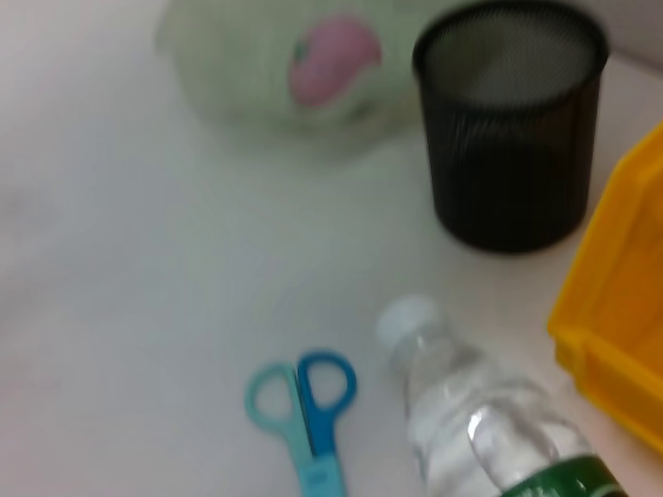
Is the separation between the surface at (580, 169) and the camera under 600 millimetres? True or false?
True.
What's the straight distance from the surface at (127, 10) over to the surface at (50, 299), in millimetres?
Approximately 339 millimetres.
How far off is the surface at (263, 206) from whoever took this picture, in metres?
Approximately 0.449 metres.
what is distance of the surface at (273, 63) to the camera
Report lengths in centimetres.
Approximately 53.5 centimetres.
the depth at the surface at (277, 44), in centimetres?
Approximately 54.6 centimetres.
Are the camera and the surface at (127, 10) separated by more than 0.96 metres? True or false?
False.
